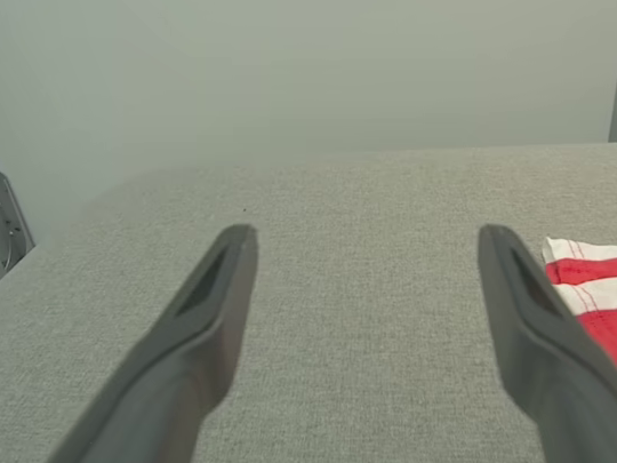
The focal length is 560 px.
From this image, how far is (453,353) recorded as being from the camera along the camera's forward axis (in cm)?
27.9

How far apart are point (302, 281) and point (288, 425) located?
0.104 metres

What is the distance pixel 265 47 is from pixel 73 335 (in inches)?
21.18

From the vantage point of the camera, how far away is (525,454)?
0.231 metres

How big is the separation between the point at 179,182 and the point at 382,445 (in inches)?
13.34

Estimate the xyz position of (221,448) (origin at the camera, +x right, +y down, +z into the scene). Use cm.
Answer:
(-3.9, 9.7, 25.5)

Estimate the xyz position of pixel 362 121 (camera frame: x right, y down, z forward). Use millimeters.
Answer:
(80, -160, 805)

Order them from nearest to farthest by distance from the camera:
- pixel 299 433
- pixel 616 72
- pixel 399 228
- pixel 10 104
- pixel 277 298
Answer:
pixel 299 433
pixel 277 298
pixel 399 228
pixel 616 72
pixel 10 104

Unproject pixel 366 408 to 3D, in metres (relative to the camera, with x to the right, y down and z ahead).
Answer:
(0.027, 0.082, 0.261)

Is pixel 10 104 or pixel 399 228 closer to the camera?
pixel 399 228

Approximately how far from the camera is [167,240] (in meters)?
0.417

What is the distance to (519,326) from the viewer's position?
80mm

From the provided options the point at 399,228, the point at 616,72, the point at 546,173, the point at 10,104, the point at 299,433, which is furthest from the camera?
the point at 10,104

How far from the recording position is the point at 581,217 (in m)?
0.368

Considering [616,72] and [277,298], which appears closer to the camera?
[277,298]

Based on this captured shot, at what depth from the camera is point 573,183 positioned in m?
0.412

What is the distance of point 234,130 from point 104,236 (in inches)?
16.68

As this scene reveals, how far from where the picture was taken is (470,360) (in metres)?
0.275

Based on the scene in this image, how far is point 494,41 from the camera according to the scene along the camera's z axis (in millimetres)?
723

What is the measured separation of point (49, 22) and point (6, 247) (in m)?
0.366

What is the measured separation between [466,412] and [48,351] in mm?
235

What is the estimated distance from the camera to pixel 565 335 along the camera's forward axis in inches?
3.02

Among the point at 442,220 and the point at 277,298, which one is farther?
the point at 442,220
